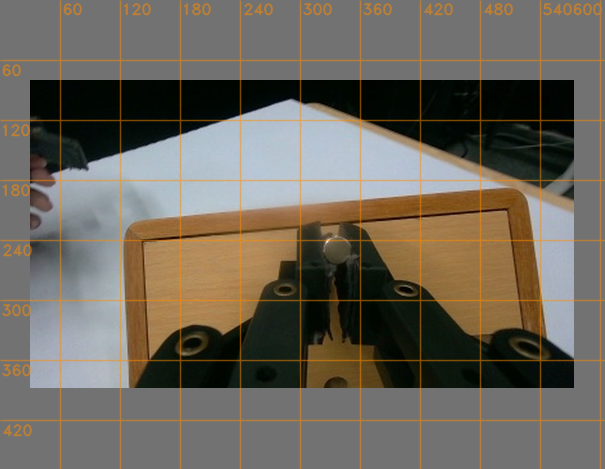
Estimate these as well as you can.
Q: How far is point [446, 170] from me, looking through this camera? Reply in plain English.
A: About 14.5 inches.
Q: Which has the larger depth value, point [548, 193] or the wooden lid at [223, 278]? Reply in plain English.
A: Farther: point [548, 193]
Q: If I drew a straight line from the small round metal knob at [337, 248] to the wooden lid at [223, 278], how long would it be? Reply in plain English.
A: roughly 2.0 inches
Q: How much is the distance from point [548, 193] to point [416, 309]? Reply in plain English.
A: Close to 15.8 inches.
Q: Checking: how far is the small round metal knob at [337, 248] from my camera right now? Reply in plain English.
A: About 3.2 inches from the camera.
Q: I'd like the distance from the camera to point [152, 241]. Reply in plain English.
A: Roughly 4.2 inches.
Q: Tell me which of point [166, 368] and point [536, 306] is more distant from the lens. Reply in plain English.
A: Point [536, 306] sits farther back.
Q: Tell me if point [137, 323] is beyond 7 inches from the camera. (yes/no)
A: no
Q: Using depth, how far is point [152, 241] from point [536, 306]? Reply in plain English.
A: It's about 6.1 inches.
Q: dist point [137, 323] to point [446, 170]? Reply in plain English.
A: They're about 15.1 inches apart.
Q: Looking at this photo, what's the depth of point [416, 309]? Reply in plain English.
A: It's 2.5 inches away.
